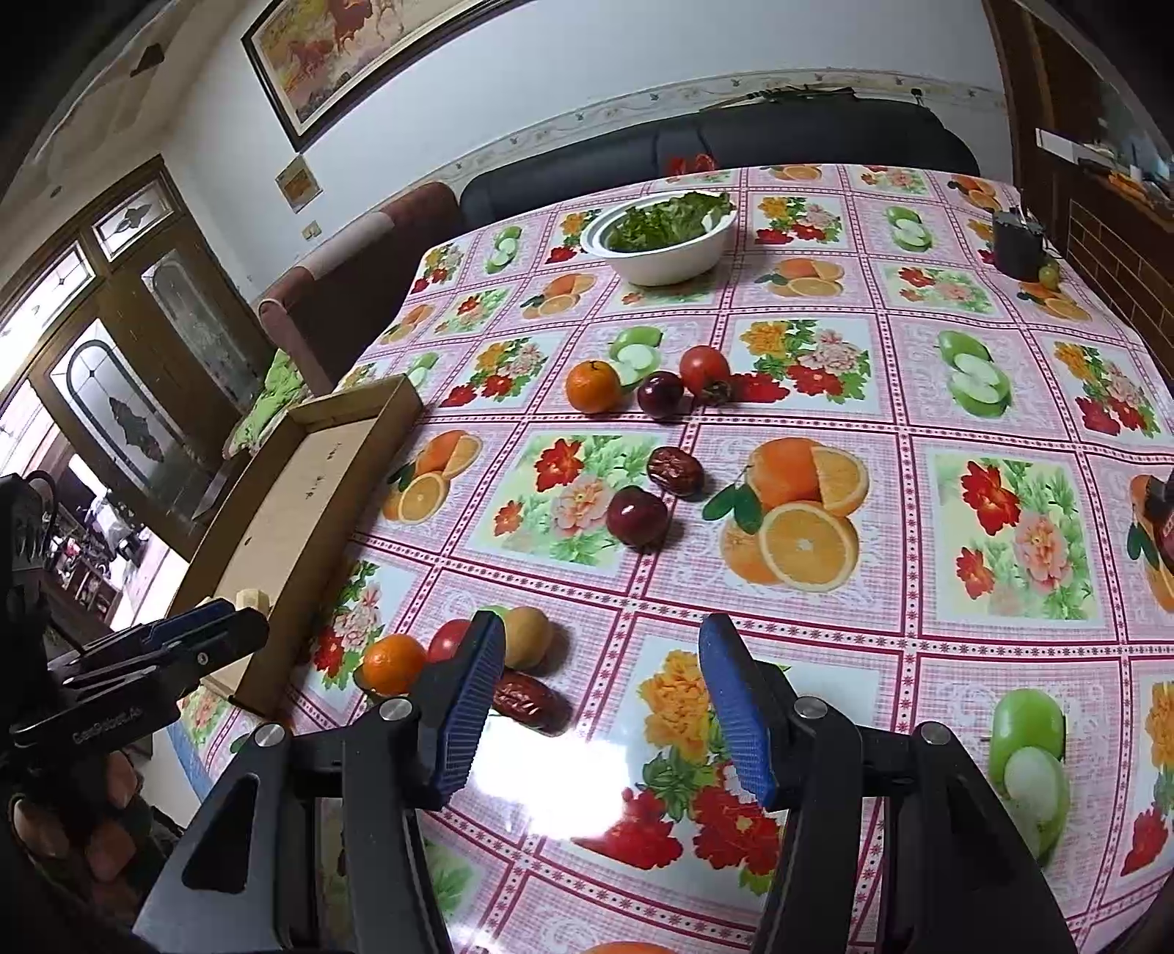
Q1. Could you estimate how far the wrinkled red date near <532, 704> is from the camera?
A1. about 16.6 cm

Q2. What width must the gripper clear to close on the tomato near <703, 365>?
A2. about 3.0 cm

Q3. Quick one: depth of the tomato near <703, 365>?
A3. about 24.7 cm

